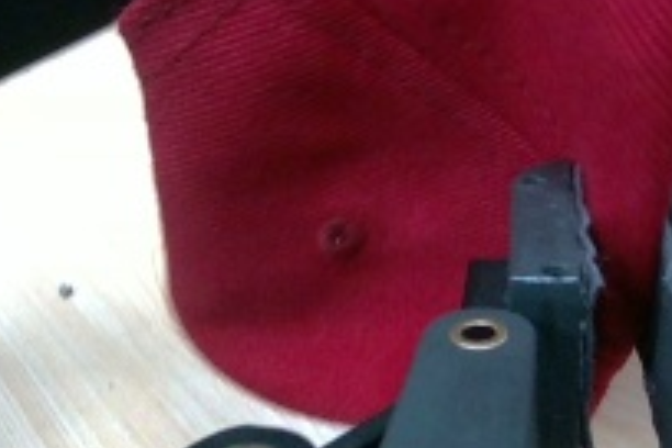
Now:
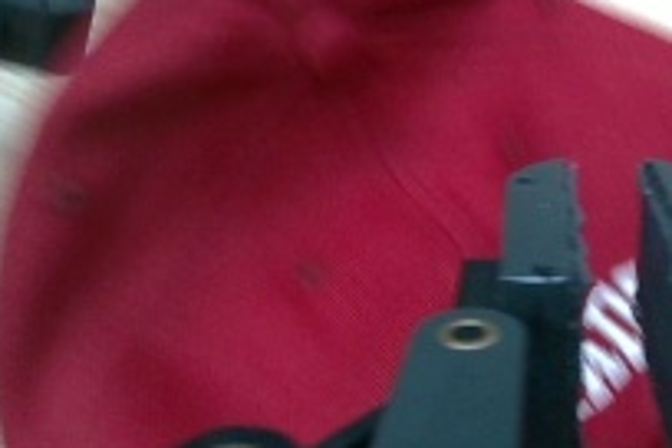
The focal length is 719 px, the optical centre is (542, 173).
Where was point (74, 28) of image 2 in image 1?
moved
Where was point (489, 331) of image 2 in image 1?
on the gripper
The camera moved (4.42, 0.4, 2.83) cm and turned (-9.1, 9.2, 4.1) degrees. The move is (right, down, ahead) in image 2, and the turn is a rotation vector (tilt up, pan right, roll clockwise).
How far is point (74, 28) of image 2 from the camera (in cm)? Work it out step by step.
Same point in image 1: it moved, so can't triangulate
Depth by eye ~ 18.9 cm
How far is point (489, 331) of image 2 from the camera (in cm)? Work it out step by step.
Same point in image 1: it moves with the camera, so can't triangulate
Depth by eye ~ 7.0 cm
